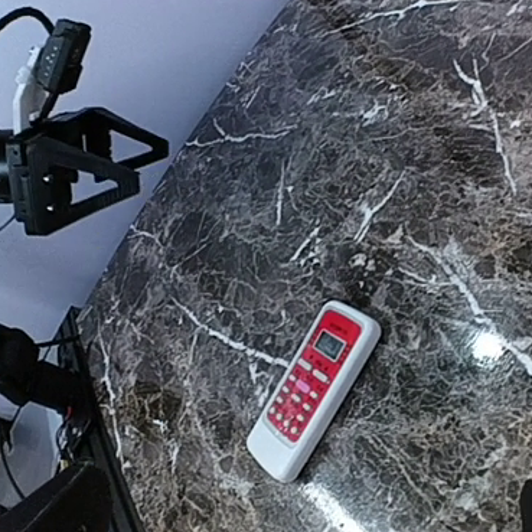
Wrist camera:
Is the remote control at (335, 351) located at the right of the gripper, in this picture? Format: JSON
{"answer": true}
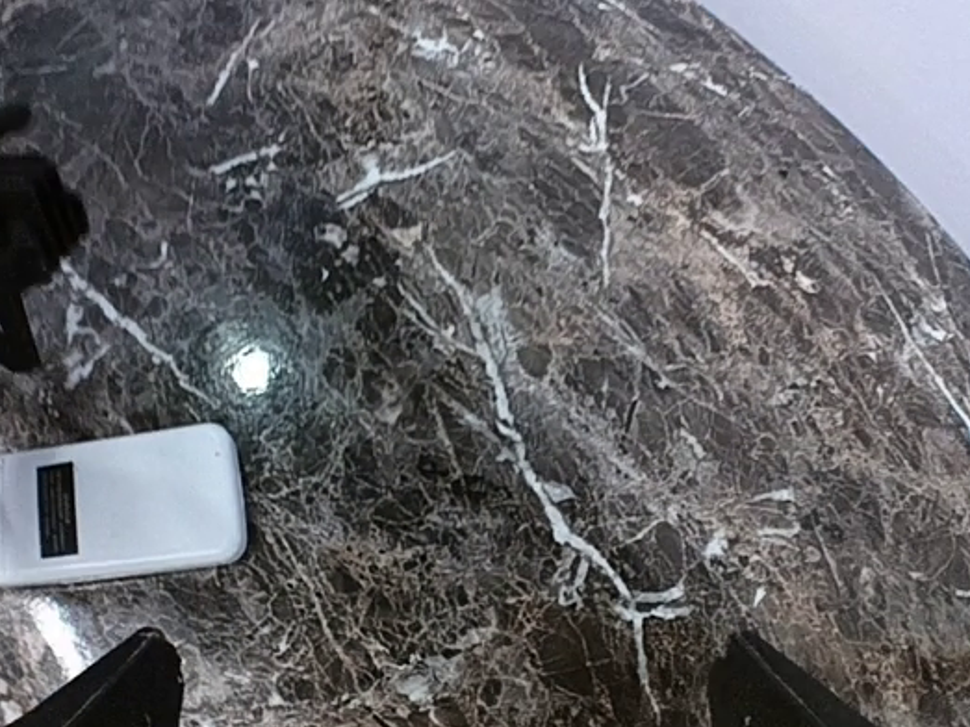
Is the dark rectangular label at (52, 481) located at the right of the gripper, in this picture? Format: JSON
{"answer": false}
